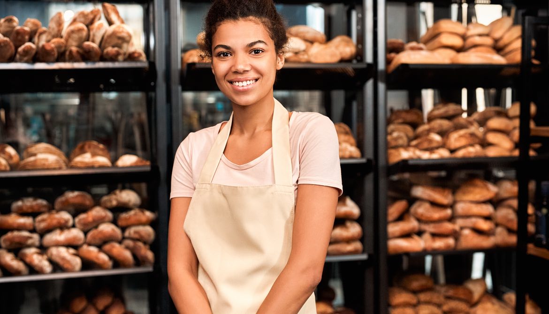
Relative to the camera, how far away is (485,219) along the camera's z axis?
7.95 feet

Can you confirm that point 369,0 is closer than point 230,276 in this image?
No

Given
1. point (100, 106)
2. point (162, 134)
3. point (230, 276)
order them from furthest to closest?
1. point (100, 106)
2. point (162, 134)
3. point (230, 276)

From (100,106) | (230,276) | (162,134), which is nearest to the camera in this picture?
(230,276)

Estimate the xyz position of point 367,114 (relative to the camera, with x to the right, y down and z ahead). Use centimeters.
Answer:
(44, -20, 225)

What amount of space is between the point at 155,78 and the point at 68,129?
2.13ft

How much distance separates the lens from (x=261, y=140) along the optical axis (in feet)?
3.96

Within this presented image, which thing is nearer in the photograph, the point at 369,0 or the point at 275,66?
the point at 275,66

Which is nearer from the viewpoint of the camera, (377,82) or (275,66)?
(275,66)

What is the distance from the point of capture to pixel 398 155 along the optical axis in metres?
2.23

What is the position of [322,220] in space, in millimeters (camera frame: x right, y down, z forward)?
(104, 138, 1029)

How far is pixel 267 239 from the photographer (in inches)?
43.2

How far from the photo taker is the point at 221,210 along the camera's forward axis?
45.9 inches

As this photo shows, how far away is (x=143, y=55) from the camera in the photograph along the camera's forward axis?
6.81ft

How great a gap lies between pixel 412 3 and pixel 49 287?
2412mm

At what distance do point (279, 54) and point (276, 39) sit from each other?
0.17ft

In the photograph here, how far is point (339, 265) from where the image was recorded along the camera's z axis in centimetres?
256

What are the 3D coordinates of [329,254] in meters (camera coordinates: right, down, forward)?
(0.26, 0.46, 2.25)

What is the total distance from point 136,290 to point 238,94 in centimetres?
169

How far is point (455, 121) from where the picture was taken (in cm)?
243

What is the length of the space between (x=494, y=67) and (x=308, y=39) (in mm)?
880

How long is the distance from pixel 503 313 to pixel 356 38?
5.06ft

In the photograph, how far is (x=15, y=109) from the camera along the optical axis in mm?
2354
